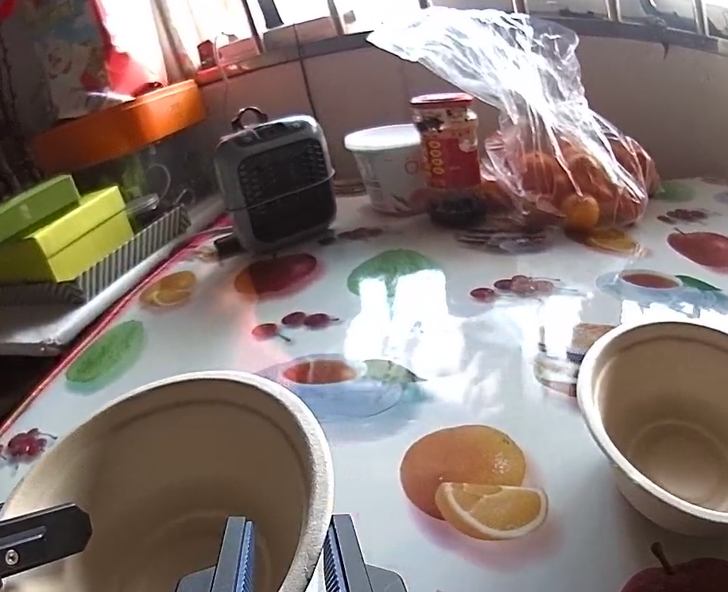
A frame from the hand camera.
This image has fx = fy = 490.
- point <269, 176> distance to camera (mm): 477
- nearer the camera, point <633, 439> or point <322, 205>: point <633, 439>
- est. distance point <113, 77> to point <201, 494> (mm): 719
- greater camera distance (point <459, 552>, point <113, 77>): point <113, 77>
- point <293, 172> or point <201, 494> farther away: point <293, 172>
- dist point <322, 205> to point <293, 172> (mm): 51
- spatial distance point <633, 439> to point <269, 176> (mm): 394
